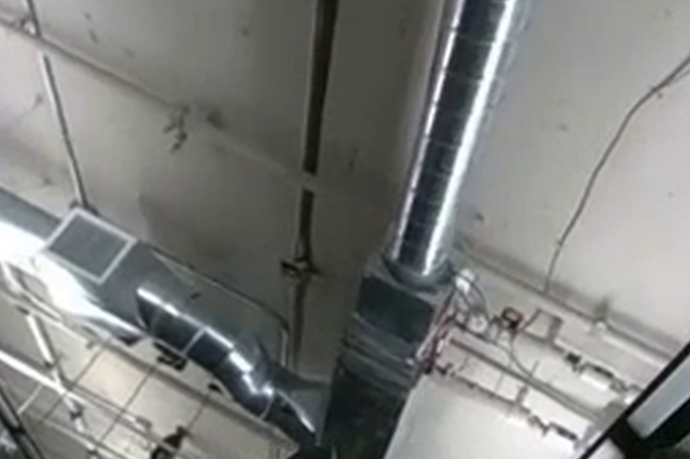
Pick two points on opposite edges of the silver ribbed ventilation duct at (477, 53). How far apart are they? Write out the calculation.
Actual size ≈ 16.1 cm
Edge pixels: (438, 43), (503, 61)
Size in pixels = √((503 - 438)² + (61 - 43)²) = 67 px
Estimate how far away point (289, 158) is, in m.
3.073
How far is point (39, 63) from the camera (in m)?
3.186
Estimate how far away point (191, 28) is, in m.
2.764
